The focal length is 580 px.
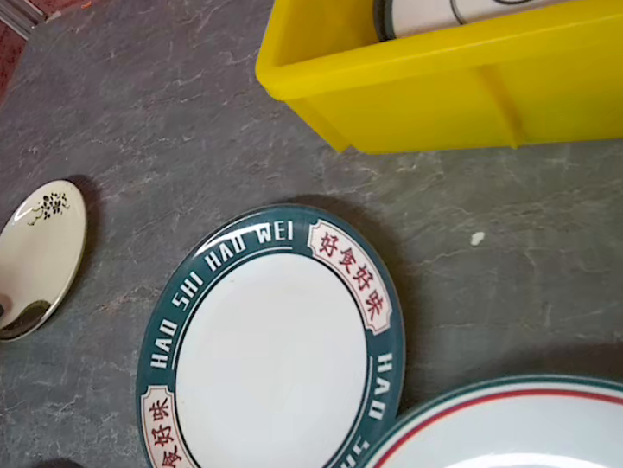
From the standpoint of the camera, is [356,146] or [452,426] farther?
[356,146]

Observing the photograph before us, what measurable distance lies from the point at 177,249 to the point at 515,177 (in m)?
0.234

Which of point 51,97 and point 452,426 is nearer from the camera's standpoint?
point 452,426

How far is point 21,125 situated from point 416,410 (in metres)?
0.603

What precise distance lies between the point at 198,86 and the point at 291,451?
0.308 metres

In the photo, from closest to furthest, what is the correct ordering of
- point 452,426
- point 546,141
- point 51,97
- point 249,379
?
point 452,426, point 546,141, point 249,379, point 51,97

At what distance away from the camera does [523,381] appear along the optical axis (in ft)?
0.876

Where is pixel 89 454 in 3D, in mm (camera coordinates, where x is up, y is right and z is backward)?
(-149, -161, -401)

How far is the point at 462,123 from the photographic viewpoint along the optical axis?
1.053ft

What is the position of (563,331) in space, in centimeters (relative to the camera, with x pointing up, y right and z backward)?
(-3.9, 10.6, -29.3)

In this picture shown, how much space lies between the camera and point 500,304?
12.23 inches

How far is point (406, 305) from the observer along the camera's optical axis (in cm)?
33.2

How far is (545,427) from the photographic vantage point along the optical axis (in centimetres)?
26.5

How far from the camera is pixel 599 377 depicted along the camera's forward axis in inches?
10.02

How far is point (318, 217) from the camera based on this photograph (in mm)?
362

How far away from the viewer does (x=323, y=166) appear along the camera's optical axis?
1.310ft

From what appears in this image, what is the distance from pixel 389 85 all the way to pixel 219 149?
0.197 metres

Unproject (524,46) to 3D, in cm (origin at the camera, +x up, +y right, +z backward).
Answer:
(6.8, 7.8, -24.6)

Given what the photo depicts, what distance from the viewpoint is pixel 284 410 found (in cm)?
33.5

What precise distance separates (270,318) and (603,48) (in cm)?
21.0

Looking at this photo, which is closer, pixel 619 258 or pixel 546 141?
pixel 619 258

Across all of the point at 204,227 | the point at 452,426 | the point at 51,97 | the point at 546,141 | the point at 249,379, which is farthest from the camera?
the point at 51,97

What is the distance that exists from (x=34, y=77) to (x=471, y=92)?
615mm
